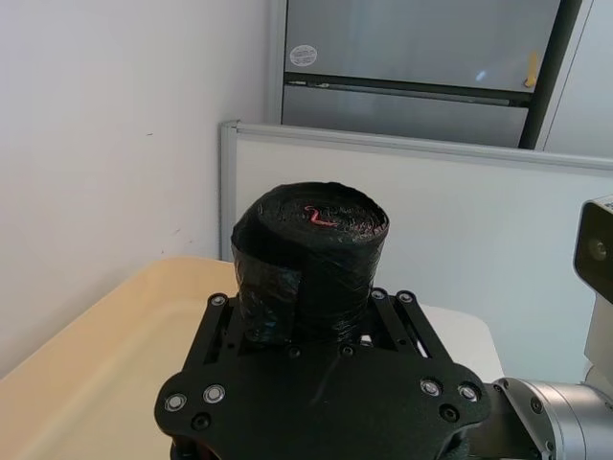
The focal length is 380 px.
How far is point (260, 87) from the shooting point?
2.735 ft

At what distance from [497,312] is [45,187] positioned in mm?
756

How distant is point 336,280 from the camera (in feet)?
0.357

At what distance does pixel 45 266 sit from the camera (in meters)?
0.380

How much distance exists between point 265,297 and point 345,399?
0.036m

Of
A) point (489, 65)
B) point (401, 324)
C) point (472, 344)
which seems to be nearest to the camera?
point (401, 324)

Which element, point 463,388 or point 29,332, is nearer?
point 463,388

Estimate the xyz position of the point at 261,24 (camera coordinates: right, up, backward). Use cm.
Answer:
(-9.3, 43.2, -77.2)

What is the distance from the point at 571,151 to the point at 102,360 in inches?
36.33

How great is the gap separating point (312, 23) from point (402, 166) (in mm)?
391

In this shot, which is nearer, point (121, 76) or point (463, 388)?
point (463, 388)

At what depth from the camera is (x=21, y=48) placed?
31.6 cm

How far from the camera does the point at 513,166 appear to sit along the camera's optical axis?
0.625 meters

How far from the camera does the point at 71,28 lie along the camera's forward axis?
1.171 ft

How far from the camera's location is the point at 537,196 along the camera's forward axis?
638 mm

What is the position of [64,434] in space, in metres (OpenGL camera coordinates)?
(-0.227, -0.188, -0.351)

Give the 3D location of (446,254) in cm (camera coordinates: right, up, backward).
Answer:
(26.2, -3.7, -70.6)

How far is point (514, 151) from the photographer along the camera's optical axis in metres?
0.618

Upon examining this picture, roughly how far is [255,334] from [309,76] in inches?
32.14

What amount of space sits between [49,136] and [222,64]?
0.372 meters

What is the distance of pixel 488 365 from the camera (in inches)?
18.41

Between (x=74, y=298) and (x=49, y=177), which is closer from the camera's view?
(x=49, y=177)

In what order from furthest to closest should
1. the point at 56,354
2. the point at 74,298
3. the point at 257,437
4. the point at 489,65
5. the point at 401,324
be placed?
the point at 489,65 → the point at 74,298 → the point at 56,354 → the point at 401,324 → the point at 257,437
